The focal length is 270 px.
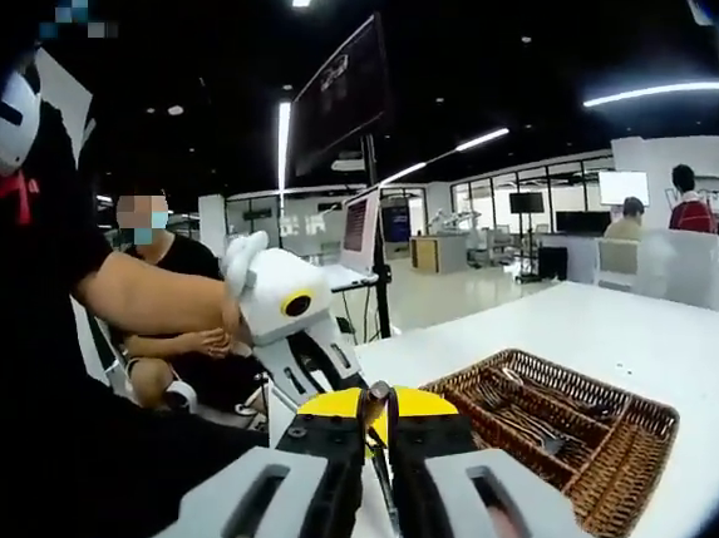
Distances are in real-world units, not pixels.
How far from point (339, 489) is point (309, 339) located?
7.21 inches

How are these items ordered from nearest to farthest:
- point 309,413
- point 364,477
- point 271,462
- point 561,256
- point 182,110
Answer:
point 271,462, point 309,413, point 364,477, point 182,110, point 561,256

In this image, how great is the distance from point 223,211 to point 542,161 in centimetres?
694.1

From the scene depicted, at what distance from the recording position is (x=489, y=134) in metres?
3.78

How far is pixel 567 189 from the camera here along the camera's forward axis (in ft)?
13.16

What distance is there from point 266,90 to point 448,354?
10.165 ft

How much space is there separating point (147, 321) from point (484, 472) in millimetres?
318

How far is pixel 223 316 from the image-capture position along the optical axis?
0.795 feet

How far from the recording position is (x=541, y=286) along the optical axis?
10.987ft

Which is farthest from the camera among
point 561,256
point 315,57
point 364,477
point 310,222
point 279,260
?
point 310,222

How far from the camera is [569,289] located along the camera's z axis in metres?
0.83

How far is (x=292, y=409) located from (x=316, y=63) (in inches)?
112.39

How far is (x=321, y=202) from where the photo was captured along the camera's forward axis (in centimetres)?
527.3

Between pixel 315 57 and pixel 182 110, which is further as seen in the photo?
pixel 182 110

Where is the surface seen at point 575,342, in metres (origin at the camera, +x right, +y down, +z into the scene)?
(0.496, 0.173, 0.444)

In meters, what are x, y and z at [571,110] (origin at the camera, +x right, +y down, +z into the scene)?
(3.308, -2.534, 2.594)

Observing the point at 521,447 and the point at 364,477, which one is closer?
the point at 521,447

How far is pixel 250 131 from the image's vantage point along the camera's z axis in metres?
3.21

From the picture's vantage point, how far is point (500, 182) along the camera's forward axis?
5066mm

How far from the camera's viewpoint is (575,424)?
0.667 feet

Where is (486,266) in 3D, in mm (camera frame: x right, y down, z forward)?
(2575, -53, 4972)

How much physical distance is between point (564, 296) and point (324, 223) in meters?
4.95

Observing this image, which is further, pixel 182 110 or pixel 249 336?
pixel 182 110
